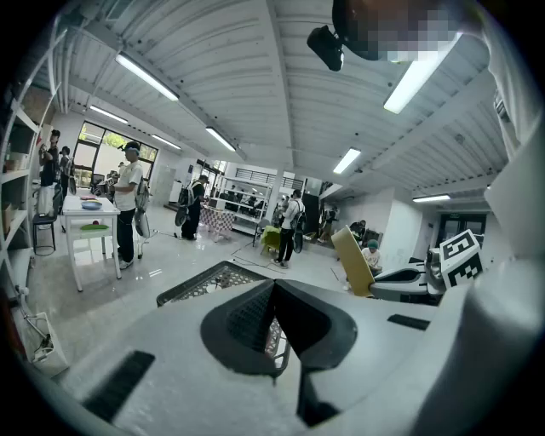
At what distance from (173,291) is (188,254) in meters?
1.863

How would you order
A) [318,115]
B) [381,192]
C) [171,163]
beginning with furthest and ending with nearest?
[171,163]
[381,192]
[318,115]

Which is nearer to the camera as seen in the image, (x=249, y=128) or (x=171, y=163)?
(x=249, y=128)

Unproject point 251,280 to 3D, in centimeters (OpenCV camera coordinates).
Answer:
(-15.0, 45.5, 85.2)

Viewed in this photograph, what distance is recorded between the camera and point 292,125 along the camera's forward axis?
228.0 centimetres

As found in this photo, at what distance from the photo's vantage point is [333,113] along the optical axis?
5.388ft

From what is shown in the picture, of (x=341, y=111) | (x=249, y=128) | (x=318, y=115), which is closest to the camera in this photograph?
(x=341, y=111)

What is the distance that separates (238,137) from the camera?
3.273 meters

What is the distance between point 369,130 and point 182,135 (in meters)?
5.203

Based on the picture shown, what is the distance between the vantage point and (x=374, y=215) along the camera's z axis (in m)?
3.661

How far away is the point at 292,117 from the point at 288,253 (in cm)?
275.9

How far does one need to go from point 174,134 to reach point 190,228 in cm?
327.3

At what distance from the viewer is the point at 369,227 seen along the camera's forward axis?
3.820m

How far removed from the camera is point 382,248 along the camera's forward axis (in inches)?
119.55

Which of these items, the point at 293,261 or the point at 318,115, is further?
the point at 293,261

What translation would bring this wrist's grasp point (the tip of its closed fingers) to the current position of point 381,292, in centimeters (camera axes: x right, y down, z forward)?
(17.1, 7.2, 4.5)

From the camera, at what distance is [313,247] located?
438.3 cm

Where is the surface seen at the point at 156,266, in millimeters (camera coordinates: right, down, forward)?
(-1637, 698, 1377)

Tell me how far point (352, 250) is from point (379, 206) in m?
4.645

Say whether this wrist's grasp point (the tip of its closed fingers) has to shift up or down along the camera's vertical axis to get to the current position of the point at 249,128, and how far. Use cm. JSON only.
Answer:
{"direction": "up", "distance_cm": 218.5}

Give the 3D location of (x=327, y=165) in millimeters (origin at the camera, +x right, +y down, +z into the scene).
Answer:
(1686, -1577, 3641)

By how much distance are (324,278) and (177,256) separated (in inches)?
113.39

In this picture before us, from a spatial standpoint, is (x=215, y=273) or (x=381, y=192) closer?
(x=215, y=273)

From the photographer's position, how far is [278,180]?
444.5cm

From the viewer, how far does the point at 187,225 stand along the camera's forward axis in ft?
8.559

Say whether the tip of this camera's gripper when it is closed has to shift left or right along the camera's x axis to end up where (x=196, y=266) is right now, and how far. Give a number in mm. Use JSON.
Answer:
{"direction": "left", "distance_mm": 1212}

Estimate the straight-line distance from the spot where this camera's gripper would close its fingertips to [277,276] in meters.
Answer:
2.335
